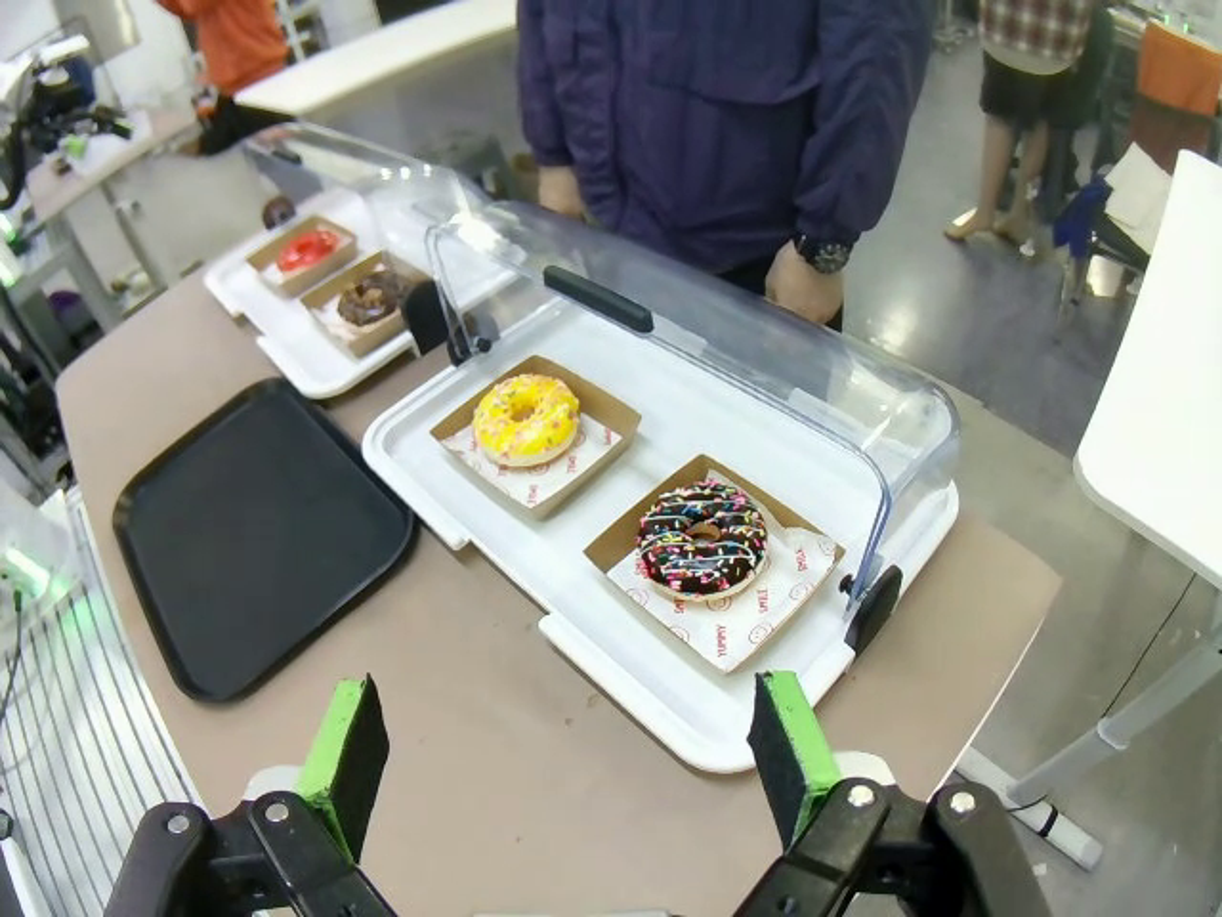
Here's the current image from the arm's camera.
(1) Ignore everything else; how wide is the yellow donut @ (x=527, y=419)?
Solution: 91mm
